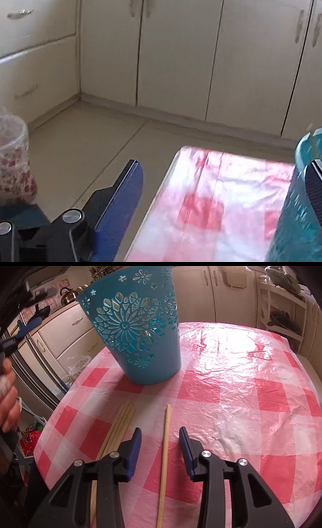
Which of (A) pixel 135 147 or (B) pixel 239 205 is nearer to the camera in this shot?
(B) pixel 239 205

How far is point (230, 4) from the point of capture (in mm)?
964

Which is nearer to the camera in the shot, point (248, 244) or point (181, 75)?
point (248, 244)

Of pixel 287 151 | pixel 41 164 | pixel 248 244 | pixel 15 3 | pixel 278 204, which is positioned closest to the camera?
pixel 248 244

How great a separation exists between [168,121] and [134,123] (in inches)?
6.91

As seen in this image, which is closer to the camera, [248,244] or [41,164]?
[248,244]

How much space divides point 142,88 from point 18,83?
0.62 m

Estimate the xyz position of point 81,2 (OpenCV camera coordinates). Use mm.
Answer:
(-446, -638, 1209)

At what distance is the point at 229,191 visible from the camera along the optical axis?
35.8 centimetres

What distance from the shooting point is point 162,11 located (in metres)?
1.09

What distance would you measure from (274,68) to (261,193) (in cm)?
83.0

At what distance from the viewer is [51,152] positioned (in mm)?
1107

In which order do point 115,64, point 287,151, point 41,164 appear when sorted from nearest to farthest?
point 41,164 < point 287,151 < point 115,64

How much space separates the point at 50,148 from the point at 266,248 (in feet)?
3.48

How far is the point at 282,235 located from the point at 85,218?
0.17 meters

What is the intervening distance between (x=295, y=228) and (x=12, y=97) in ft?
3.72

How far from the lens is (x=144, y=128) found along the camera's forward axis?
133.4 centimetres

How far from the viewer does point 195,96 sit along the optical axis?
1229 millimetres

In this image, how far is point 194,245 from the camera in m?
0.28

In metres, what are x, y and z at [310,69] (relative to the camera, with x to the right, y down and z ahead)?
(0.629, -0.253, 0.956)

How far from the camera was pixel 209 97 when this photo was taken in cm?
120.6

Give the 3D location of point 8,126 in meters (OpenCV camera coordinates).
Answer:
(-0.543, 0.004, 0.812)

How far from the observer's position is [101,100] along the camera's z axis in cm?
145.1
